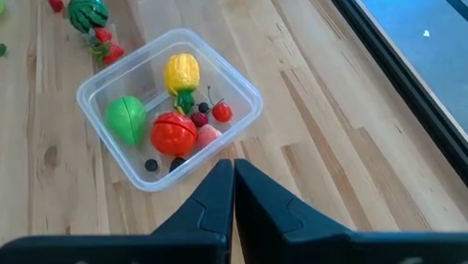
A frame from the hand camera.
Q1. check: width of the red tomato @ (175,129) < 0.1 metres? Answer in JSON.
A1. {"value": true}

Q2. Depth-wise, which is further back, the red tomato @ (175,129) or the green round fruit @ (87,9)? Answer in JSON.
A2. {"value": "green round fruit"}

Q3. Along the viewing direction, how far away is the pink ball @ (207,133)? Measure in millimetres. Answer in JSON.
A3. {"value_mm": 376}

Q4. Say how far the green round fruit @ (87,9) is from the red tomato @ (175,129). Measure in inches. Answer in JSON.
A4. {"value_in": 9.7}

